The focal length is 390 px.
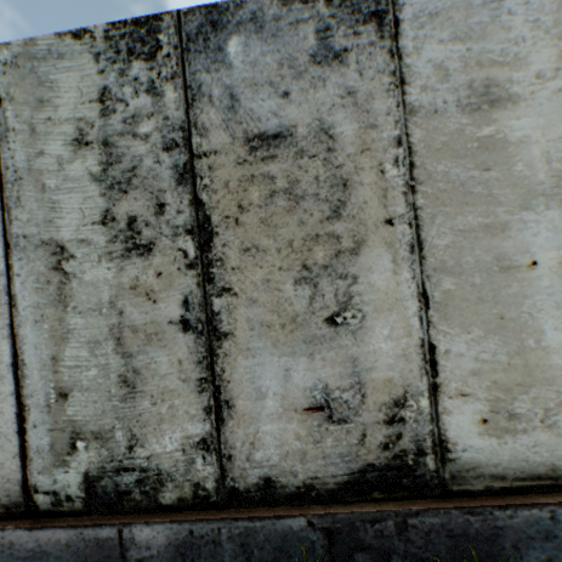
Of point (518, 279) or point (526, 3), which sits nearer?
point (518, 279)

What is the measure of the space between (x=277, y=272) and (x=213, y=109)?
1.04 meters

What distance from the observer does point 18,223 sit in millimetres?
2419

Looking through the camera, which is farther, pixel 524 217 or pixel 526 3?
pixel 526 3

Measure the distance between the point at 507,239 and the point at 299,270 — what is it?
1140 millimetres

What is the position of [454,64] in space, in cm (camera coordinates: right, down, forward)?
(96, -118, 232)

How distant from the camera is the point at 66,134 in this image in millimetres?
2460

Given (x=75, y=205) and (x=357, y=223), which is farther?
(x=75, y=205)

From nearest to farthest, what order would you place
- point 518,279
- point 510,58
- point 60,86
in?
point 518,279 → point 510,58 → point 60,86

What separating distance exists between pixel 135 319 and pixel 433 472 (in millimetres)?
1912

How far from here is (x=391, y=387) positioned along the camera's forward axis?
6.99ft

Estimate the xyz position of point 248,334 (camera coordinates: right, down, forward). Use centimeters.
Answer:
(-19, 32, 223)

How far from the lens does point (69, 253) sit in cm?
237

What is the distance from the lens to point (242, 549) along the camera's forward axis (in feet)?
6.70

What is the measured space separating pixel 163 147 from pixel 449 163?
1.65 metres

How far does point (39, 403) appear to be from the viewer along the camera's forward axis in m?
2.27

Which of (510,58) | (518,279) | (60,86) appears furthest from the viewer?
(60,86)

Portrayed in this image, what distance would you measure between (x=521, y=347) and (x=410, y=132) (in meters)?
1.33

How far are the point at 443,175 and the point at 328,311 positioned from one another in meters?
0.98

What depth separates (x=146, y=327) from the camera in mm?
2278

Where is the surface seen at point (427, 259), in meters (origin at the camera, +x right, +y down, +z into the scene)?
(0.81, -0.11, 2.20)

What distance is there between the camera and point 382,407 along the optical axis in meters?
2.12

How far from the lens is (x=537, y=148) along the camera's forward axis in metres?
2.23
